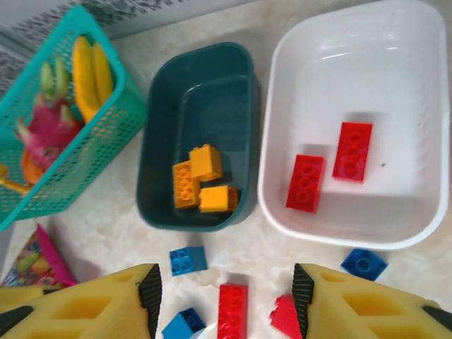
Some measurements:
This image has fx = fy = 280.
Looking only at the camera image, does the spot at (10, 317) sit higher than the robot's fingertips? No
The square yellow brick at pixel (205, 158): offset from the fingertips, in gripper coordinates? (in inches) 1.1 inches to the left, 2.9 inches down and 10.9 inches forward
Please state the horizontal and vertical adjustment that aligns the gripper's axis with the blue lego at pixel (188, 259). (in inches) 1.8 inches to the left and 7.0 inches down
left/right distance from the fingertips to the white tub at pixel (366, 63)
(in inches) 6.7 inches to the right
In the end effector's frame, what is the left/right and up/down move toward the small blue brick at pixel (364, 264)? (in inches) 5.4 inches to the right and 5.1 inches down
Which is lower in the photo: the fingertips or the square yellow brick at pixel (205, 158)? The fingertips
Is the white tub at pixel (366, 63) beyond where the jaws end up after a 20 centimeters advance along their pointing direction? Yes
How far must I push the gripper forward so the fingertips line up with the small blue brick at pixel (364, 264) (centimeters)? About 13.9 centimeters
